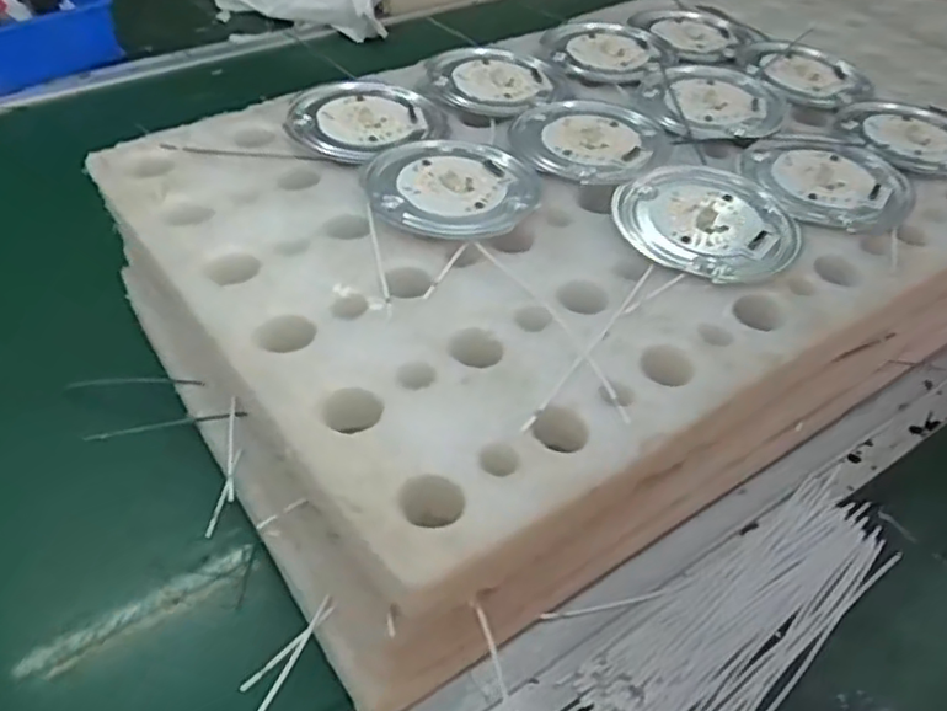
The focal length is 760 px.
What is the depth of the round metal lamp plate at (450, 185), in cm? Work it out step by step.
Opposite edges: (360, 178), (539, 201)
Real size ≈ 10.7 cm
Size in pixels = √((539 − 360)² + (201 − 178)²) = 180 px
Distance from the camera = focal length × real size / size in pixels = 760 × 10.7 / 180 = 45.2 cm
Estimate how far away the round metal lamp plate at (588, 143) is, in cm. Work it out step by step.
Opposite edges: (507, 136), (669, 143)
Real size ≈ 10.9 cm
Size in pixels = √((669 − 507)² + (143 − 136)²) = 162 px
Distance from the camera = focal length × real size / size in pixels = 760 × 10.9 / 162 = 51.1 cm
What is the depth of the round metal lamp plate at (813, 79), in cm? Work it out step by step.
Opposite edges: (740, 52), (871, 97)
Real size ≈ 11.0 cm
Size in pixels = √((871 − 740)² + (97 − 52)²) = 139 px
Distance from the camera = focal length × real size / size in pixels = 760 × 11.0 / 139 = 60.1 cm
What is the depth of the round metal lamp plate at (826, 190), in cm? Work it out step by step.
Opposite edges: (738, 164), (914, 200)
Real size ≈ 11.5 cm
Size in pixels = √((914 − 738)² + (200 − 164)²) = 180 px
Distance from the camera = focal length × real size / size in pixels = 760 × 11.5 / 180 = 48.6 cm
